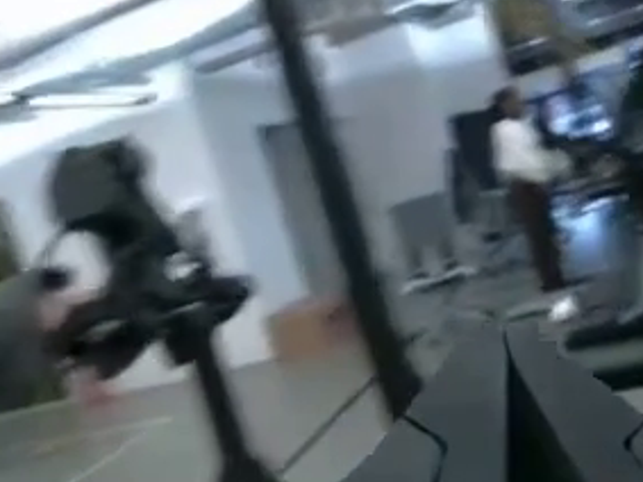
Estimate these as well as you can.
Tell me the distance between the camera and pixel [585, 323].
=> 4.3 feet
what is distance of pixel [164, 101] to the camera
=> 18.6 feet
Estimate how far from the lens pixel [210, 10] is.
=> 16.5 feet
Say the depth of pixel [464, 173].
=> 17.4 feet
